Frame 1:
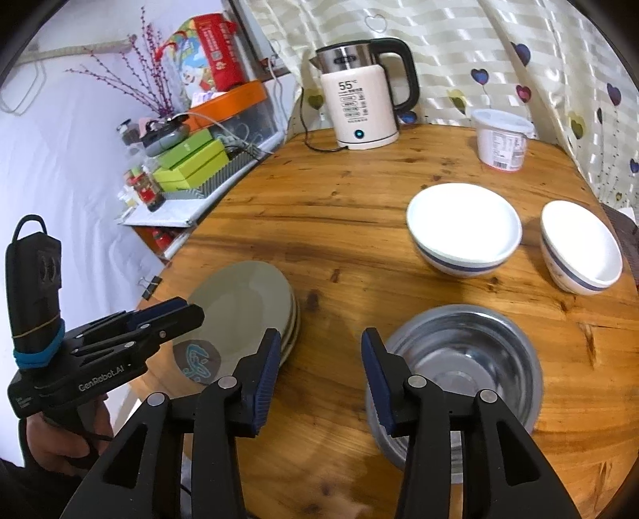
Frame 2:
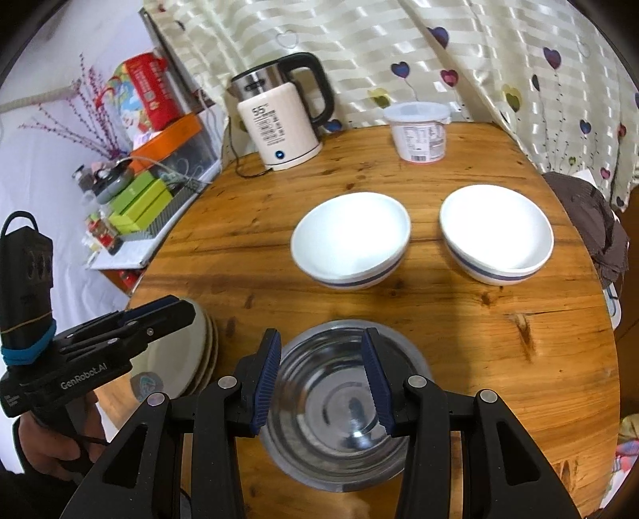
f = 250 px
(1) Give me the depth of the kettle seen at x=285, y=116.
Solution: ~414 mm
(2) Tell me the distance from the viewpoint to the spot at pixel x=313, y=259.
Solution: ~231 mm
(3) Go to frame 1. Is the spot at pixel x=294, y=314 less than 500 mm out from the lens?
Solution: yes
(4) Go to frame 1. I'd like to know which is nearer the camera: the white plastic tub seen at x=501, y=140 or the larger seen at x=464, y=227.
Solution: the larger
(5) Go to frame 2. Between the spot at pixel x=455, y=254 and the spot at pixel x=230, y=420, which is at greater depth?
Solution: the spot at pixel x=455, y=254
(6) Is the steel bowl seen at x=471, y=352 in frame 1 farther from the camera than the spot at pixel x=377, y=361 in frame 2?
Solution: yes
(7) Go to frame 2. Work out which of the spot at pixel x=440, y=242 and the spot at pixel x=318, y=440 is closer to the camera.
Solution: the spot at pixel x=318, y=440
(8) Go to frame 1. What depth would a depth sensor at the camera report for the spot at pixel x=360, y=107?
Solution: ~396 mm
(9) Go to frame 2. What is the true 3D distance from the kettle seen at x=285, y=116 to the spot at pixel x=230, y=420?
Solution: ~500 mm
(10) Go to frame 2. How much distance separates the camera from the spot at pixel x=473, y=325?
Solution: ~183 mm
